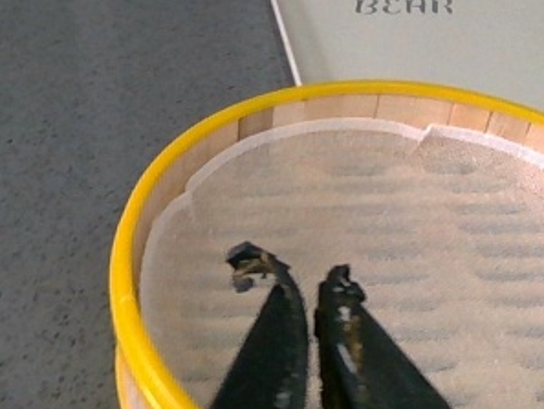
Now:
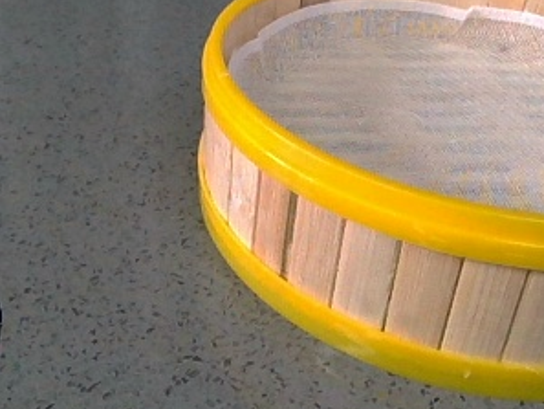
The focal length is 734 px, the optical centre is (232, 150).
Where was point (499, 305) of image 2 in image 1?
out of view
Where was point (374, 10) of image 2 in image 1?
[322, 133]
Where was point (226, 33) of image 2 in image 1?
[143, 207]
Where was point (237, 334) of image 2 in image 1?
out of view
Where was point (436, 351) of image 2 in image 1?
out of view
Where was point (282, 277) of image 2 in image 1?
out of view
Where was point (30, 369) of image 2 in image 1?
out of view
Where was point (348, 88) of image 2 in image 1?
[288, 241]
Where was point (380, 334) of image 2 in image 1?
out of view
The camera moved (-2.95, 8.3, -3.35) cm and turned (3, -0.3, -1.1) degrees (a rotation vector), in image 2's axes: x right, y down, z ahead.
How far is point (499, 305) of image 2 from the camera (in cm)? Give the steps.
Same point in image 1: out of view, so can't triangulate
Estimated depth ≈ 20.7 cm
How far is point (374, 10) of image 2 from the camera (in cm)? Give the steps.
Same point in image 1: (322, 133)
Lens distortion: small
Without the rotation = (322, 133) rotated by (-3, 0.3, 1.1) degrees = (326, 173)
Disparity in y = 173 − 10 = 163 px
Pixels from centre = 173 − 150 = 23 px
Depth = (focal length × move down − pixels from centre × move ahead) ÷ disparity = (734 × 8.3 − 23 × (-3.35)) ÷ 163 = (6092.2 − (-77.05)) ÷ 163 = 6169.25 ÷ 163 = 37.8 cm
